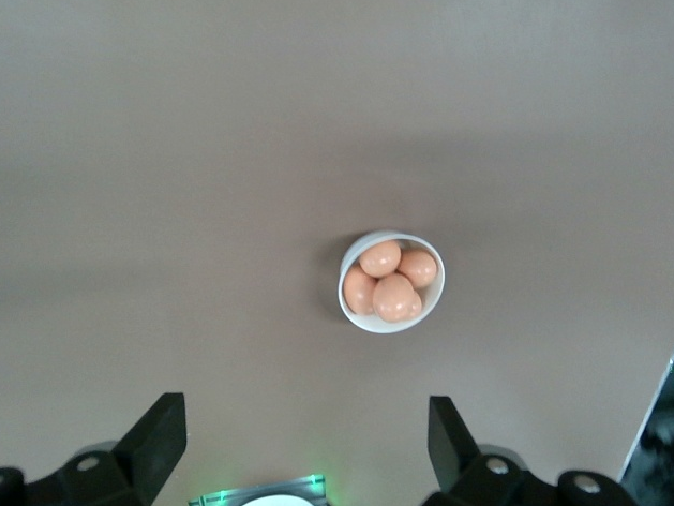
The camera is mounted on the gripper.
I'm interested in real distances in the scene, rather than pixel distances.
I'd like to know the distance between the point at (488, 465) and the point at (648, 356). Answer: Approx. 27.9 in
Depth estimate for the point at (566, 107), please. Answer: Approx. 17.4 in
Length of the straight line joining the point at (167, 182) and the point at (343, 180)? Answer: Approx. 6.8 in
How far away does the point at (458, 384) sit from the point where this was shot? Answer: Approx. 23.0 in
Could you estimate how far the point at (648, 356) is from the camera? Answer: Approx. 25.2 in
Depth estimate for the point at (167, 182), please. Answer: Approx. 15.7 in
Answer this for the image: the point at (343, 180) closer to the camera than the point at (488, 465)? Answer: No
